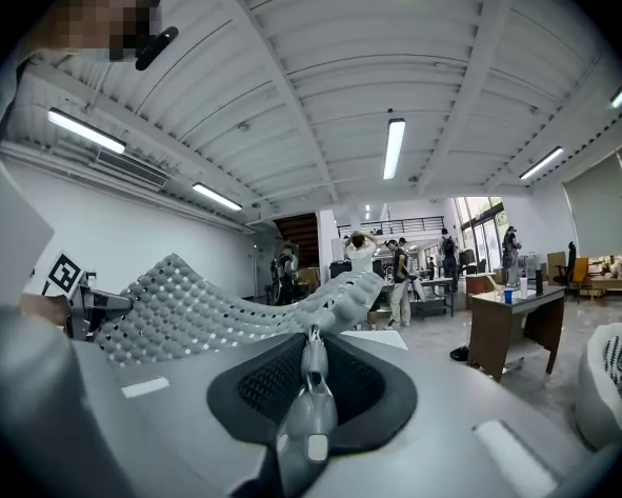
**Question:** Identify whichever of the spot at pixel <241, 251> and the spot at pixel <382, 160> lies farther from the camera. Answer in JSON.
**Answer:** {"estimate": "spot at pixel <241, 251>"}

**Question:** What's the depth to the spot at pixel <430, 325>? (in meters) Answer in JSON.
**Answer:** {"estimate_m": 2.21}

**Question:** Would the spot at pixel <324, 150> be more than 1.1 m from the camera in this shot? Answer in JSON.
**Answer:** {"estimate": true}

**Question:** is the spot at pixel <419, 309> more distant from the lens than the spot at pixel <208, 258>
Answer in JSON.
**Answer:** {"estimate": false}

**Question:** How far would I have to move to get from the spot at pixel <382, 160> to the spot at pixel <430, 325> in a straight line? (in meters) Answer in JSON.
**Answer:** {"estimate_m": 2.98}

